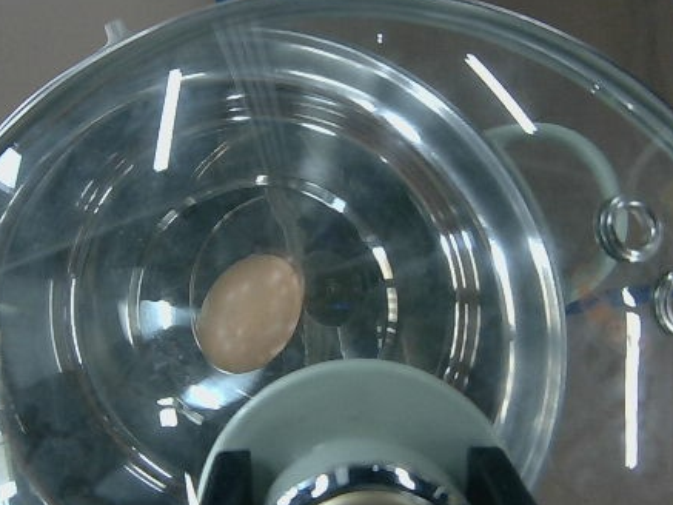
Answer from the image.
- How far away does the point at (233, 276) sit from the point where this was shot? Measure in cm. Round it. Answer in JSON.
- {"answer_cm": 31}
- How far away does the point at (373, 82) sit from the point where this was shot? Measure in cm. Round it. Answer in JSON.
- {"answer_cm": 23}
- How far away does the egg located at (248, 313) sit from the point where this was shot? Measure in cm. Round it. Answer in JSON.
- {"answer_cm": 31}
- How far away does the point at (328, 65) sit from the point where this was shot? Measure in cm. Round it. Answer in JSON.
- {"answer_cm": 22}
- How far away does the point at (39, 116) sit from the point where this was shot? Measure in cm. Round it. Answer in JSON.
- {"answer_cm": 20}
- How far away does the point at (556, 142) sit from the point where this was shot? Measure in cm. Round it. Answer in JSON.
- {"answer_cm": 23}
